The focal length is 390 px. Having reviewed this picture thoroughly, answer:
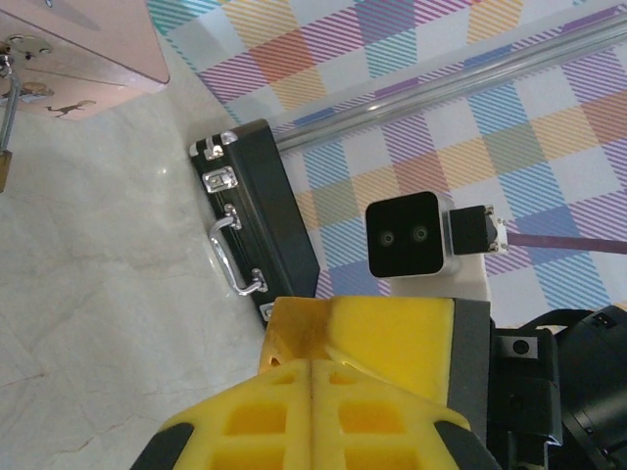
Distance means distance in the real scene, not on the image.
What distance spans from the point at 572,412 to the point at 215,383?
1.055 feet

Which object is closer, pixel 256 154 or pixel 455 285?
pixel 455 285

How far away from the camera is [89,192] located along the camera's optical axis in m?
0.303

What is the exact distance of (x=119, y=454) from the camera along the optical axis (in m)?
0.262

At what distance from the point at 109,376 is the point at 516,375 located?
259 millimetres

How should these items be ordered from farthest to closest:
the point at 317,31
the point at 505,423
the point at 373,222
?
the point at 317,31 → the point at 373,222 → the point at 505,423

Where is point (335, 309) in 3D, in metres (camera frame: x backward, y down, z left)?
(-0.116, 0.022, -0.008)

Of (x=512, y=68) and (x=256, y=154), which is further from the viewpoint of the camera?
(x=512, y=68)

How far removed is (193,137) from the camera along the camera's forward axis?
1.681ft

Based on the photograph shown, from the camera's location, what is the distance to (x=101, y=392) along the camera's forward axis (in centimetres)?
26.3

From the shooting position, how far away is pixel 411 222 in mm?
188

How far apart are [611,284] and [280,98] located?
2.128ft

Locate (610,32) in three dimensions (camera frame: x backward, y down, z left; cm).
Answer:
(-70.0, -37.3, -55.5)

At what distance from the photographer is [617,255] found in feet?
2.042

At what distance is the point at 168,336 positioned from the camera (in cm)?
34.9

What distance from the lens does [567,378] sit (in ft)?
0.612

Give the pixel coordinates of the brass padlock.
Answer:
[3, 168]

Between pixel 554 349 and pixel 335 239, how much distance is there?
621mm
